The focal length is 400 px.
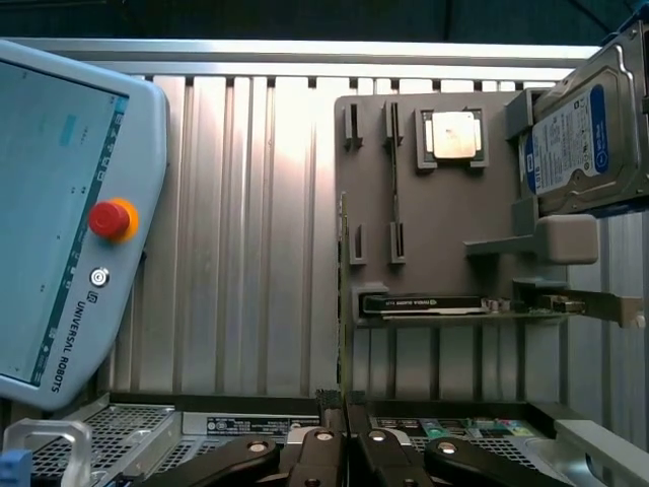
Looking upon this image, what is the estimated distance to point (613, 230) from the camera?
1.231ft

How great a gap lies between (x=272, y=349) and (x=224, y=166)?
0.18m

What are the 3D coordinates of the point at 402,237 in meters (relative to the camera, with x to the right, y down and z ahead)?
(0.068, -0.009, 0.349)

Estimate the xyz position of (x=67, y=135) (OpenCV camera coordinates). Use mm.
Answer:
(-225, -99, 347)

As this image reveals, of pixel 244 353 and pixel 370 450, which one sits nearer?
pixel 370 450

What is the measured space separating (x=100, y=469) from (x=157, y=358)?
126mm

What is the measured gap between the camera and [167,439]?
12.52 inches

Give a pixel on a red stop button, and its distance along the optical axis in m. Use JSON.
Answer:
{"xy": [109, 218], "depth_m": 0.318}

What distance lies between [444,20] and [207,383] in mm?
1316

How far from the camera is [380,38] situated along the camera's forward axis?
4.132ft

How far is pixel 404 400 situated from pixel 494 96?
29.4cm

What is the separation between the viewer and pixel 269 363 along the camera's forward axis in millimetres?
366

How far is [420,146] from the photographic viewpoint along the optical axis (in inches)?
14.19

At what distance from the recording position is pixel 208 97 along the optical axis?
38.3 cm

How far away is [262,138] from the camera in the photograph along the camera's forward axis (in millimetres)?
381

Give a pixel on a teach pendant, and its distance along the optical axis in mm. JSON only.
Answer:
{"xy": [61, 222], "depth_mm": 345}

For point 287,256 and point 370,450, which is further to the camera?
point 287,256

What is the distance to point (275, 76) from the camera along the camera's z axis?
1.265 feet

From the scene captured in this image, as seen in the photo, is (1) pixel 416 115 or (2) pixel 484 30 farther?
(2) pixel 484 30
